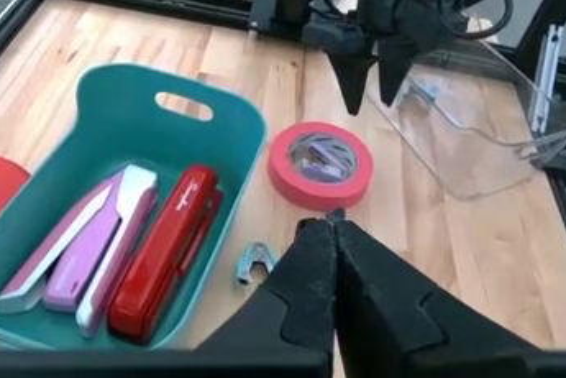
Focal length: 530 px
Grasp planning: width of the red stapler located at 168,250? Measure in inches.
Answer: 1.8
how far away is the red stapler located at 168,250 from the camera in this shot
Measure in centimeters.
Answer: 45.1
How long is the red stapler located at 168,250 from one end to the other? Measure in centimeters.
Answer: 16.9
